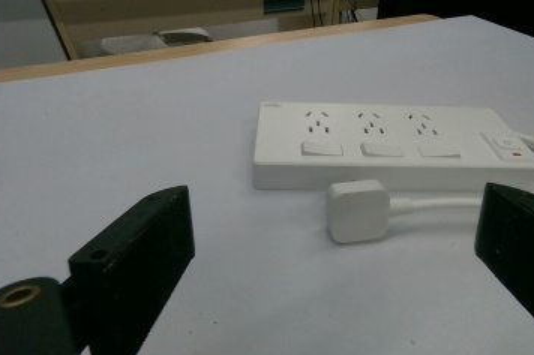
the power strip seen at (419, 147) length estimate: 21 cm
